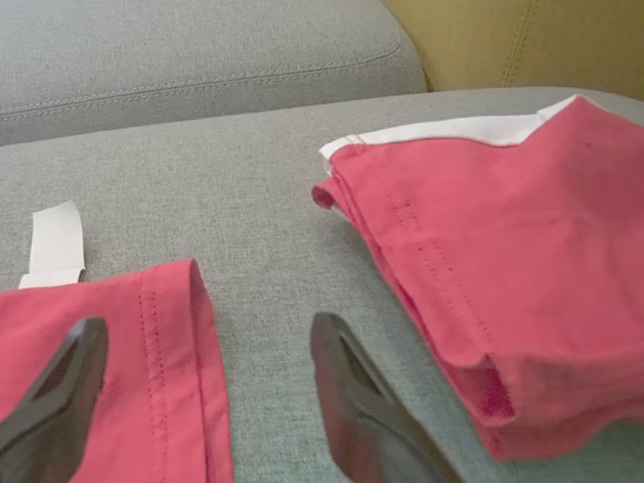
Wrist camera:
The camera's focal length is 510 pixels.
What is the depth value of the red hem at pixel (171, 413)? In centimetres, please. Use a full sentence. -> In camera coordinates, the red hem at pixel (171, 413) has a depth of 15 cm.
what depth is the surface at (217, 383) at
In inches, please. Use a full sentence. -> From where the picture was taken, the surface at (217, 383) is about 7 in away.
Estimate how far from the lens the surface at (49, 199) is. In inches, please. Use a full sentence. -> The surface at (49, 199) has a depth from the camera of 10 in.
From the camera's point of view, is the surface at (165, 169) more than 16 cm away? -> Yes
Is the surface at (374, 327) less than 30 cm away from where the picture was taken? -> Yes
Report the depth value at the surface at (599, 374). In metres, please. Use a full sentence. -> Looking through the camera, the surface at (599, 374) is about 0.14 m away.
